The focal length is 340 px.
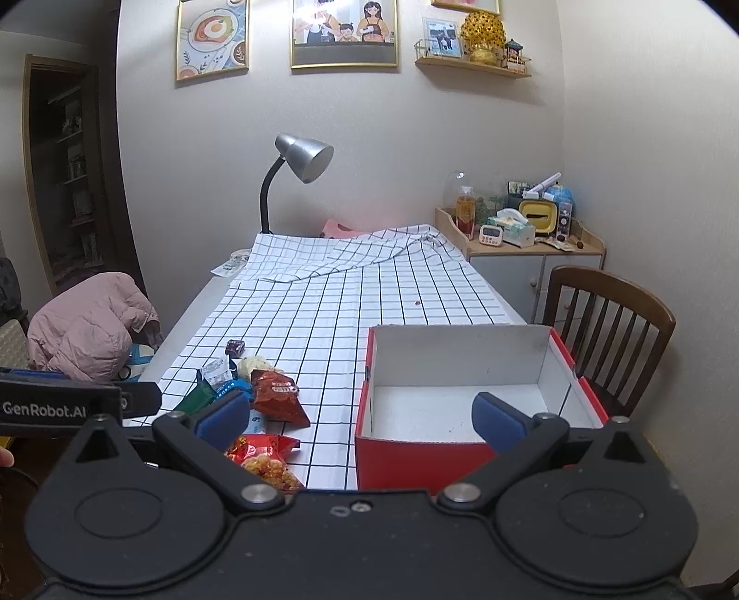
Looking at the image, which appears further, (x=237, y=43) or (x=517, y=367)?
(x=237, y=43)

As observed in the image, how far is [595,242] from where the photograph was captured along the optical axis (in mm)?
1108

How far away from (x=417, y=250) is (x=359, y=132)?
0.51 metres

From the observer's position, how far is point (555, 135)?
1173mm

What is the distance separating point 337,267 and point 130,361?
83.5 cm

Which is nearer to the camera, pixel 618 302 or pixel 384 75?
pixel 618 302

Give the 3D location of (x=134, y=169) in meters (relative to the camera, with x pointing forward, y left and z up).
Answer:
(1.096, 0.945, 0.596)

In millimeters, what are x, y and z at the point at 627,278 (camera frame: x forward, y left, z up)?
(970, -958, 130)

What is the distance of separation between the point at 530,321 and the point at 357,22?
4.273 ft

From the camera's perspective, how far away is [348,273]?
3.254ft

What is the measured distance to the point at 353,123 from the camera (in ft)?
3.72

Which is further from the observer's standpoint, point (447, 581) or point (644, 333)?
point (644, 333)

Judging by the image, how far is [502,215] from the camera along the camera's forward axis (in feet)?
3.75

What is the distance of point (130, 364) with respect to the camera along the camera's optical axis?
103.0 cm

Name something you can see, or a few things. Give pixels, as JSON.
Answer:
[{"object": "empty red box", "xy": [467, 406]}]

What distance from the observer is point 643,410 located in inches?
34.47

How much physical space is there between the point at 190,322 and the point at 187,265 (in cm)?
68.5

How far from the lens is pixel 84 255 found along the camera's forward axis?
262.4 cm
